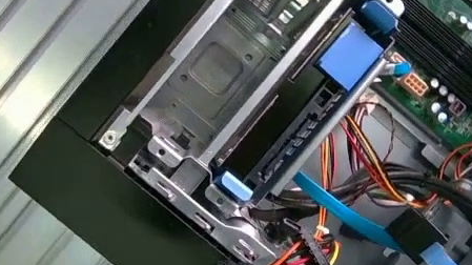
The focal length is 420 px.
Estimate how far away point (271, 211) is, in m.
0.29
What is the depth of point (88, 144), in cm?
18.1
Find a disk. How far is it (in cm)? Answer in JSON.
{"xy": [298, 139], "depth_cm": 20.5}
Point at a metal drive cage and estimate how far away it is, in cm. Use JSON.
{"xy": [219, 74], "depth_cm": 35.2}
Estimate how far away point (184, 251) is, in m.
0.18
